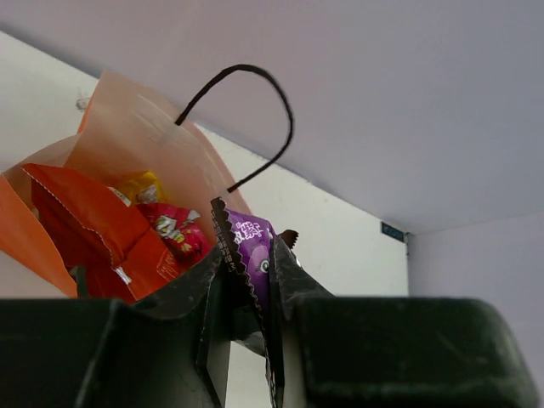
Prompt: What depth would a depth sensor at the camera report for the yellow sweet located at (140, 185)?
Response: 364 mm

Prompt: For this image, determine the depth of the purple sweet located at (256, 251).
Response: 114 mm

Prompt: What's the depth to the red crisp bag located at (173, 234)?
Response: 333 mm

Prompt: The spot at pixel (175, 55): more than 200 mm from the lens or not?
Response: yes

